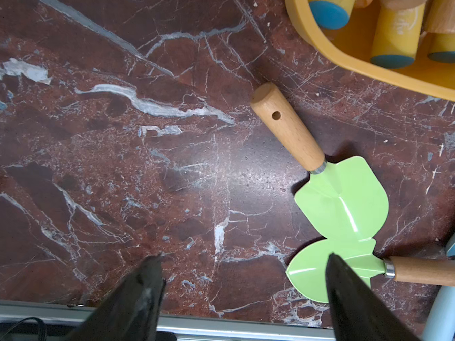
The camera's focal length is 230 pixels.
What's the biggest dimension of the wooden handle at (x=271, y=107) in cm? A rough figure will do.
Answer:
I'd put the wooden handle at (x=271, y=107) at 8 cm.
How wide is the wooden handle at (x=271, y=107) from the gripper's point of view in cm? A rough figure will do.
Answer:
2 cm wide.
The shovel at (x=341, y=199) and the wooden handle at (x=271, y=107): which one is nearer to the camera?
Answer:
The wooden handle, it seems.
